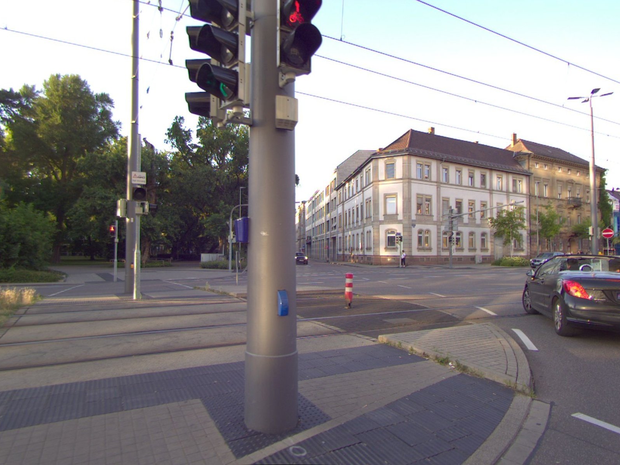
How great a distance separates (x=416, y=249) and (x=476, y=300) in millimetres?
33929

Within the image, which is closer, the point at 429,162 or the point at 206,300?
the point at 206,300

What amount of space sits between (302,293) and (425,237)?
118ft

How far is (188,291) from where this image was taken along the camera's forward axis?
1208 cm

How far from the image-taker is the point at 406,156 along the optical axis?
142 ft

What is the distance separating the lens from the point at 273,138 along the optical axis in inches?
118

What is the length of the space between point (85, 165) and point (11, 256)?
20542mm

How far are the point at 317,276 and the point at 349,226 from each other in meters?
37.6

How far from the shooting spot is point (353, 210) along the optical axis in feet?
181

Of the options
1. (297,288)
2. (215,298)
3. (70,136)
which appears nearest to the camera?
(215,298)

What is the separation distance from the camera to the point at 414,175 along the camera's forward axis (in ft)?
143

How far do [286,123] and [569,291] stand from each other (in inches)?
224

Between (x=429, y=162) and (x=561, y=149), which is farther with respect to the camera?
(x=561, y=149)

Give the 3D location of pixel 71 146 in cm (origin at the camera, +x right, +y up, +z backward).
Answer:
(-2585, 896, -3998)

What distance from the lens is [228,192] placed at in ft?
148

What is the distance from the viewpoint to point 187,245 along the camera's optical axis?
78643 mm

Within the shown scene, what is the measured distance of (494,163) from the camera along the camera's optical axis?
5174 cm

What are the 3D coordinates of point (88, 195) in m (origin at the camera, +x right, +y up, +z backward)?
(-20.67, 3.27, -34.47)

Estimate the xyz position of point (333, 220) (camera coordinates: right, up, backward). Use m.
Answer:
(4.19, 2.14, -69.50)

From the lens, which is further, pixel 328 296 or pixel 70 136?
pixel 70 136

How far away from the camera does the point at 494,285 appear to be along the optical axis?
49.0 feet

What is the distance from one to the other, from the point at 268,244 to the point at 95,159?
38.2 metres

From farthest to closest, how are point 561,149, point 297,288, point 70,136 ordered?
point 561,149, point 70,136, point 297,288
